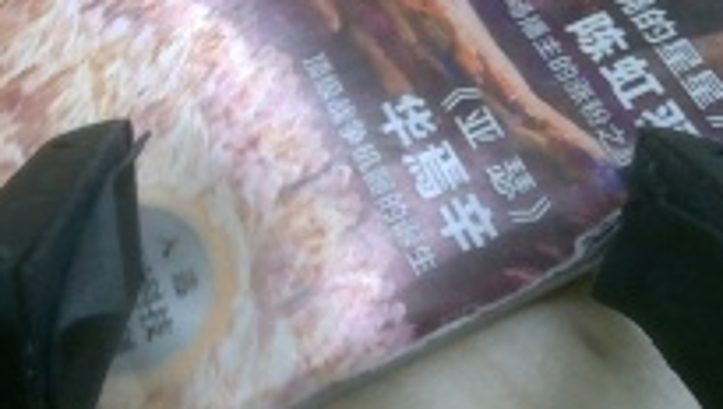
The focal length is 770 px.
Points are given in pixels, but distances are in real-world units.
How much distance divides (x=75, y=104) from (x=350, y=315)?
46 millimetres

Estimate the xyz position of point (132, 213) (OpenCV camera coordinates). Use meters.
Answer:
(-0.026, 0.001, 0.084)

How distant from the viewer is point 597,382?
10.9cm

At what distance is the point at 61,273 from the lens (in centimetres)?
6.8

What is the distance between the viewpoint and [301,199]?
9.6 centimetres

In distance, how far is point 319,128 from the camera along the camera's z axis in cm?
9.8

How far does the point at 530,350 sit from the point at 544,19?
4.5cm

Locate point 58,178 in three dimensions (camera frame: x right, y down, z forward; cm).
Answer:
(-3.1, -0.3, 7.6)

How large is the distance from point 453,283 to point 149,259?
40 millimetres

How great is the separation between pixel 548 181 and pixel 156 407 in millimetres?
59

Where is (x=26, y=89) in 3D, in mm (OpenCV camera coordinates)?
(-45, -15, 100)

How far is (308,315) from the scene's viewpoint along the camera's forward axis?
10.5cm

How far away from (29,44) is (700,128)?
0.090 meters

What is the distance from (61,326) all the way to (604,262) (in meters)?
0.063

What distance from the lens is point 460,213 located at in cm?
9.9

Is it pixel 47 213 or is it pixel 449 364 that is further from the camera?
pixel 449 364

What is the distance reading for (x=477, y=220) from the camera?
0.102 m

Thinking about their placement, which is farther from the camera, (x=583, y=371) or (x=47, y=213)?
(x=583, y=371)

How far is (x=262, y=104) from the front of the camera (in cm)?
9.9

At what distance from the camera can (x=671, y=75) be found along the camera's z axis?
0.102m

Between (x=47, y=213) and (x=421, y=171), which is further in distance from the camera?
(x=421, y=171)
